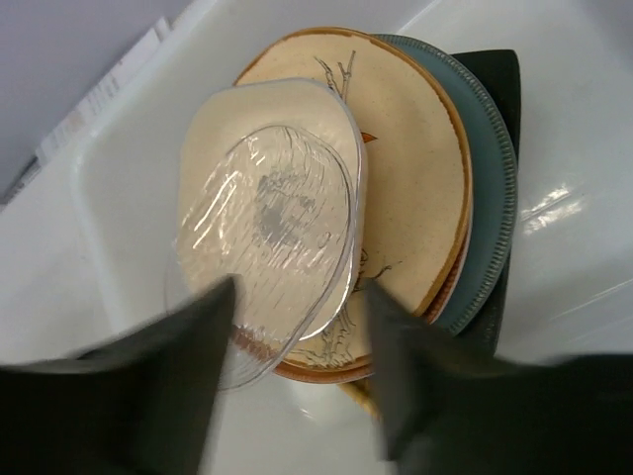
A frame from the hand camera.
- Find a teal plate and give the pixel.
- x=490, y=197
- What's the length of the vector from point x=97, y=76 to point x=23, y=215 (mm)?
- 254mm
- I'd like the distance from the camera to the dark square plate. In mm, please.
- 203mm
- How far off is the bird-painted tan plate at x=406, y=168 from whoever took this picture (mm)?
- 198mm
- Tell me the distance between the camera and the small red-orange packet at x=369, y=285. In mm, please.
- No small red-orange packet in view, so I can't say.
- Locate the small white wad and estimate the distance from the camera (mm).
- I'd need a view that shows the small white wad, and this one doesn't.
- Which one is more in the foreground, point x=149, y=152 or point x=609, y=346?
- Point x=609, y=346
